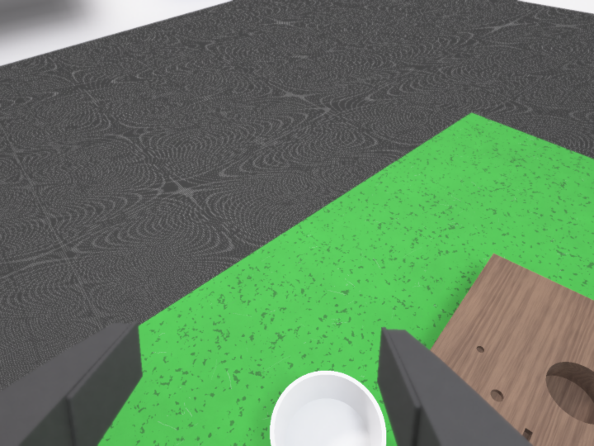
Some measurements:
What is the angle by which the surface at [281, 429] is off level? 82 deg
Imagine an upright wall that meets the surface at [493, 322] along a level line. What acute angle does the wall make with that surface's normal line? 0 deg
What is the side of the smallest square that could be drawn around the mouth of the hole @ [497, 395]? 0.01 meters
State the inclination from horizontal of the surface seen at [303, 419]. 0 deg
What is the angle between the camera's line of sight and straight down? 45 deg
